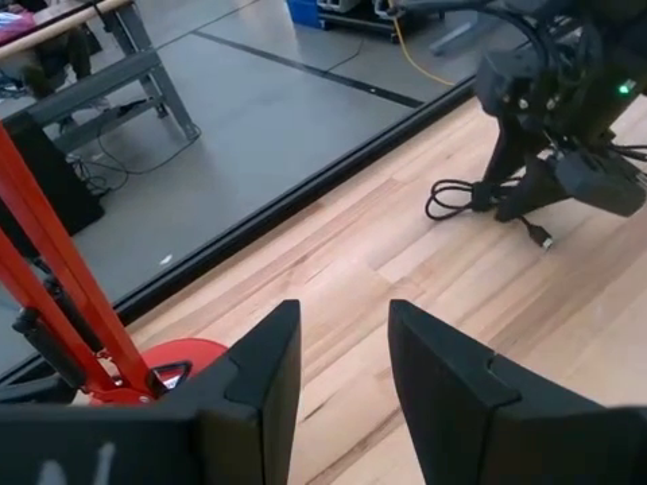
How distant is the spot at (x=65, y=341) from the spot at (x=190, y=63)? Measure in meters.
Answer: 4.095
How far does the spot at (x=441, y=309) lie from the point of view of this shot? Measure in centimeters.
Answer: 35.2
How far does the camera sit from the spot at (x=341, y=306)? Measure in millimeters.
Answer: 380
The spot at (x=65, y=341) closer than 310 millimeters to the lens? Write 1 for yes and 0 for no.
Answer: 1
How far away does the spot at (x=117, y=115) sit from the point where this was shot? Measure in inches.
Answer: 108.9
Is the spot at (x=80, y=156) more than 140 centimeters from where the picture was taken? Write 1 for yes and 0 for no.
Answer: 1
